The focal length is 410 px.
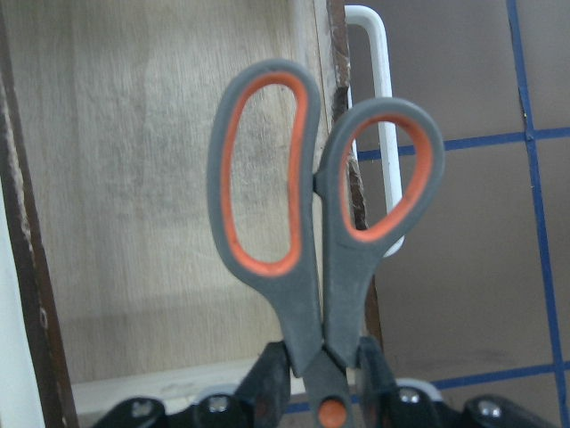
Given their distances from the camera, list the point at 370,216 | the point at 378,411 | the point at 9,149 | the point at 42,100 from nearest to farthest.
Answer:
1. the point at 378,411
2. the point at 9,149
3. the point at 42,100
4. the point at 370,216

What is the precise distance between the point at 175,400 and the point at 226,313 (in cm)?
6.5

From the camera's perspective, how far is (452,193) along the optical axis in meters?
0.43

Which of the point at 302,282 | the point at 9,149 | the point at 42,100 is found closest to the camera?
the point at 302,282

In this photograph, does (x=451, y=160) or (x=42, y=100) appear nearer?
(x=42, y=100)

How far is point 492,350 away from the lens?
431mm

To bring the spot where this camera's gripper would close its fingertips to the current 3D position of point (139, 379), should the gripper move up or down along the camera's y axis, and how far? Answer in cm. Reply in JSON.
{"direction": "down", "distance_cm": 5.5}

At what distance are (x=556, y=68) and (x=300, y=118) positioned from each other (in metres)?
0.42

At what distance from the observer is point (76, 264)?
284 mm

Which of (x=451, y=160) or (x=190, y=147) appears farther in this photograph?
(x=451, y=160)

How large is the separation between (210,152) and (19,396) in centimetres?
15.1

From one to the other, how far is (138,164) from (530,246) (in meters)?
0.39

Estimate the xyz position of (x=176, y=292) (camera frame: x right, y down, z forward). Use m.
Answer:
(-0.077, 0.054, 0.292)

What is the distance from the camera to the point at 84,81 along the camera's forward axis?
284 mm

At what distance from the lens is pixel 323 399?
150mm

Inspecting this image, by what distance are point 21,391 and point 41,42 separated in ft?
0.73

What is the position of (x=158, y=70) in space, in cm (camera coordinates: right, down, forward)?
(-8.9, -10.1, 28.9)

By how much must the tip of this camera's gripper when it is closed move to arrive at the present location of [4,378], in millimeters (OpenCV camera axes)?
(-137, 15, 22)

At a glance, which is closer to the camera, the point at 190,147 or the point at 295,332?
the point at 295,332

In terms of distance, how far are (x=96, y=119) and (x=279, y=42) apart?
13.9 centimetres

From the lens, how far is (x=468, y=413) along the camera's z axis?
105mm

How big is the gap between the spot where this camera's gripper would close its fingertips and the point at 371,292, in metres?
0.09

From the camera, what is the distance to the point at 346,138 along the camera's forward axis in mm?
142

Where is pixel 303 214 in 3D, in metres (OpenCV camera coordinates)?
(0.006, 0.000, 0.140)

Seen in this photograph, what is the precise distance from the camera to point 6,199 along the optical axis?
0.20 m

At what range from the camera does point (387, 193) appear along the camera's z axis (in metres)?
0.29

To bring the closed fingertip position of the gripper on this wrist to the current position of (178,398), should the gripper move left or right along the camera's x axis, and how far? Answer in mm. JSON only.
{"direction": "left", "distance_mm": 80}
